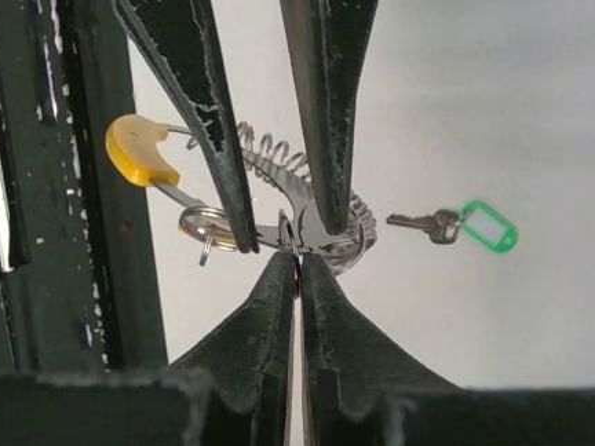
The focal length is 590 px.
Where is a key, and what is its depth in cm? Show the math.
Pixel: (438, 225)
Edge pixels: (398, 227), (459, 227)
Size in the image = 459 - 398 = 61 px
Real size ≈ 4.3 cm
Depth = focal length · real size / size in the image = 590 · 4.3 / 61 = 41.6 cm
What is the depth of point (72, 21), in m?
0.374
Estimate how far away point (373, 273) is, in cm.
41.7
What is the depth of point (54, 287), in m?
0.391
